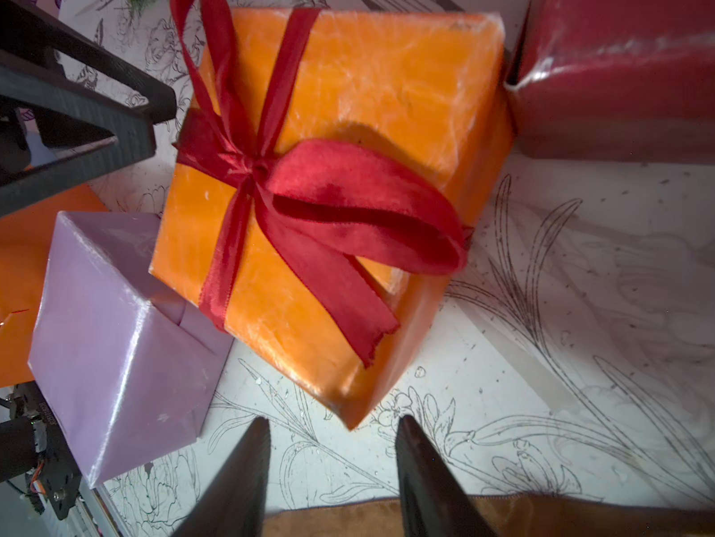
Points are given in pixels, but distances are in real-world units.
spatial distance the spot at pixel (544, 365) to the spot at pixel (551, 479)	4.8 cm
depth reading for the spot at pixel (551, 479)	14.9 cm
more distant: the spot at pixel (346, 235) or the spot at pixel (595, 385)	the spot at pixel (595, 385)
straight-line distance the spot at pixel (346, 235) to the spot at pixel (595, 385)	13.1 cm
